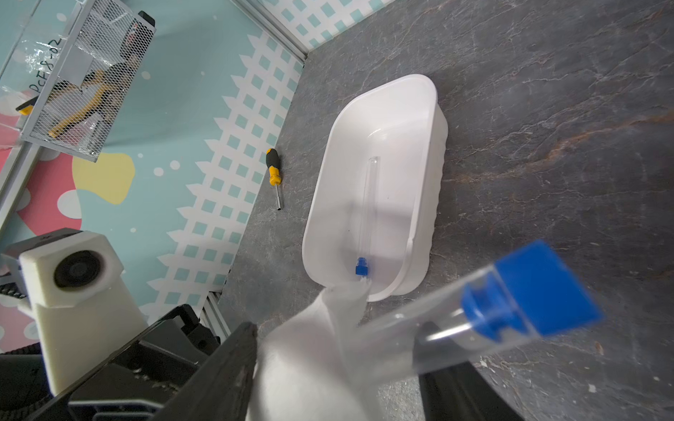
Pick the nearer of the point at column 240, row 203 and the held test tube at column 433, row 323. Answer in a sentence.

Of the two, the point at column 240, row 203 and the held test tube at column 433, row 323, the one nearest the camera is the held test tube at column 433, row 323.

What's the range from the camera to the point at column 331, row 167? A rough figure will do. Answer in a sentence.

Looking through the camera, the point at column 331, row 167 is about 14 in away.

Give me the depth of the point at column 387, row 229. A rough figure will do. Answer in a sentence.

From where the picture was taken, the point at column 387, row 229 is about 13 in away.

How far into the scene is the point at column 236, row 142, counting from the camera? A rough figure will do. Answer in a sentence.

The distance between the camera and the point at column 236, row 142 comes out to 27 in.

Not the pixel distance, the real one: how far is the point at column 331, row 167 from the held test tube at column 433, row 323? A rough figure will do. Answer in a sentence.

The real-world distance between the point at column 331, row 167 and the held test tube at column 433, row 323 is approximately 12 in.

